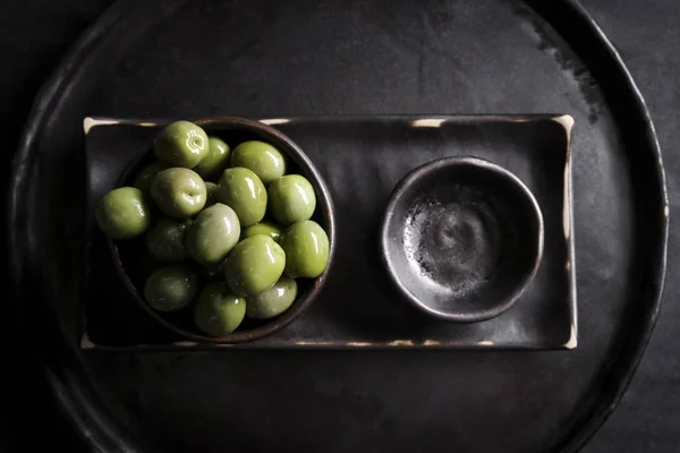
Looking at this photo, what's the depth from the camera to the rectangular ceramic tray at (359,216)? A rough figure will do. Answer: 0.52 m
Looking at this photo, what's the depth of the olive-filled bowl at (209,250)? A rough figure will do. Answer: 0.45 m
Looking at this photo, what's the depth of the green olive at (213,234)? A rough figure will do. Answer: 0.45 m
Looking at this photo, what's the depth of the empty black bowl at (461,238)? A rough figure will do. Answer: 0.53 m
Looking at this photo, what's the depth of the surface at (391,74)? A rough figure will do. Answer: 0.54 m
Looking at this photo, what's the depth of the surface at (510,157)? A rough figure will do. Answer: 0.52 m
